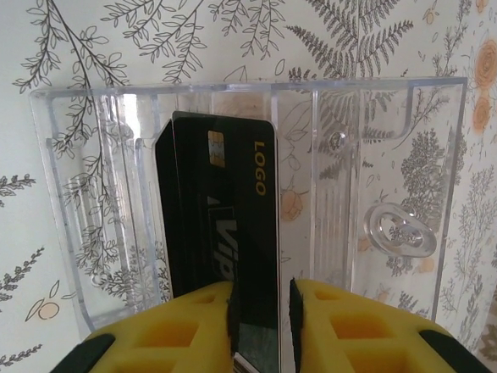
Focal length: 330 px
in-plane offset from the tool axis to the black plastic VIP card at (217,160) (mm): 14 left, then 34 up
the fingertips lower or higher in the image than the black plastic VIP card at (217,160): lower
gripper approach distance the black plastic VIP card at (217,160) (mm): 17
